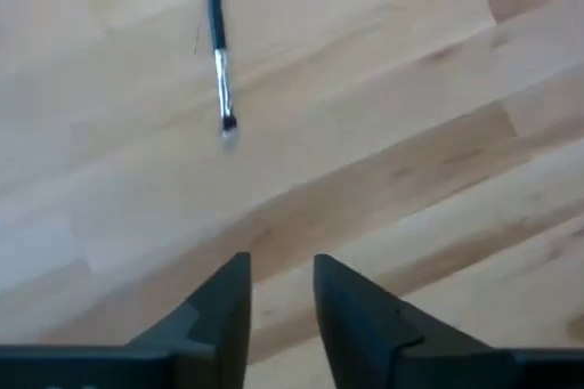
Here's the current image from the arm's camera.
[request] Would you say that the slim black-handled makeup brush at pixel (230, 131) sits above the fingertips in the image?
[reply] Yes.
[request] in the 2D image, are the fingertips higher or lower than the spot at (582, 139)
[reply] Lower.
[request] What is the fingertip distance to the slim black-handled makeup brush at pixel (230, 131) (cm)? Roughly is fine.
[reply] About 13 centimeters.
